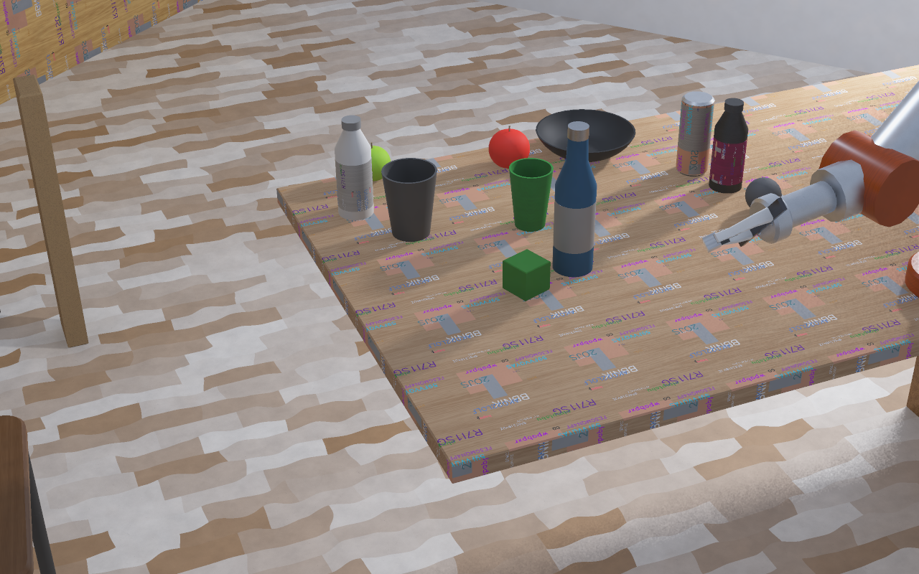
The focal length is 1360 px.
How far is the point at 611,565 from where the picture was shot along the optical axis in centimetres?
275.9

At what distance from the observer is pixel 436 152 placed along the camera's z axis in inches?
170.42

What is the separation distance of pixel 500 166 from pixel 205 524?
109.2 cm

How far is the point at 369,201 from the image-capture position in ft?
7.060

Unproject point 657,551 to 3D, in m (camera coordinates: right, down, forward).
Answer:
(0.405, 0.541, 2.792)

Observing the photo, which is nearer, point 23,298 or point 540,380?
point 540,380

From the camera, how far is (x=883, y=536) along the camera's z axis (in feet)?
9.266

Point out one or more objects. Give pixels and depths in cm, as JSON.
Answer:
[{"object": "cup", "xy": [410, 196], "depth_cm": 204.5}]

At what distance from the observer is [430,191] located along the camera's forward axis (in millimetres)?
2058

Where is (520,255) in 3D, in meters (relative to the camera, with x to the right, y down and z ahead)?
(0.089, -0.045, 1.967)

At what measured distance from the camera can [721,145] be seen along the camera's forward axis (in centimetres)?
218.3

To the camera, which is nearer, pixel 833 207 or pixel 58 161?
pixel 833 207

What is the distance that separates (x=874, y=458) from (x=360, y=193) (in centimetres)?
150.3

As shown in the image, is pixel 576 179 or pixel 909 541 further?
pixel 909 541

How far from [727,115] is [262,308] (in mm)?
1724

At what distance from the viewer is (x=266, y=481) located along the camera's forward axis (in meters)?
2.987

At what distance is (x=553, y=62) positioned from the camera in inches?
194.05

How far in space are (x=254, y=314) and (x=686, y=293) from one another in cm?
179.9
